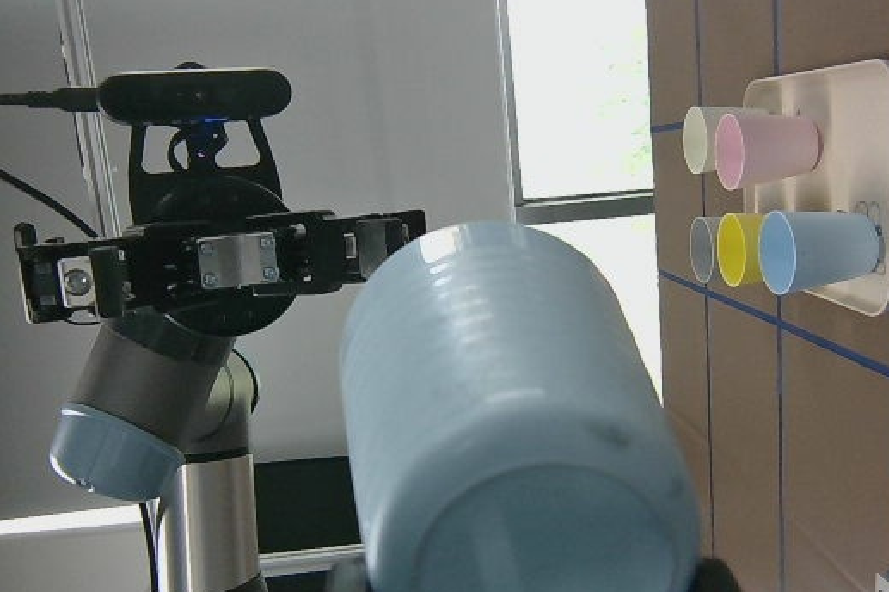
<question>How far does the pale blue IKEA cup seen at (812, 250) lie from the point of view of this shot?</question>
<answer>0.69 m.</answer>
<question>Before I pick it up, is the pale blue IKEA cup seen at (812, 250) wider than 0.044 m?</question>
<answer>Yes.</answer>
